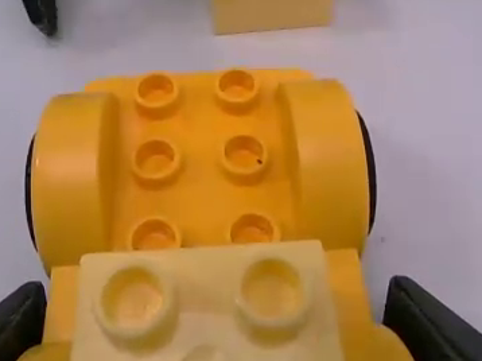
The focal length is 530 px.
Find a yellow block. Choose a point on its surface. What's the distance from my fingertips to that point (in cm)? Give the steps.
Where the fingertips would meet: at (219, 313), depth ~ 9.5 cm
Yellow block: at (150, 160), depth ~ 9.7 cm
Ahead = object depth - fingertip depth = 9.7 - 9.5 = 0.2 cm
Right of the fingertips ~ -1.3 cm
Down from the fingertips ~ -2.7 cm
Distance = sqrt(ahead**2 + right**2 + down**2) = sqrt(0.2**2 + (-1.3)**2 + (-2.7)**2) = 3.0 cm
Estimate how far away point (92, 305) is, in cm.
6.4
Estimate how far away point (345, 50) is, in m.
0.141
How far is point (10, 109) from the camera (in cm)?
13.5
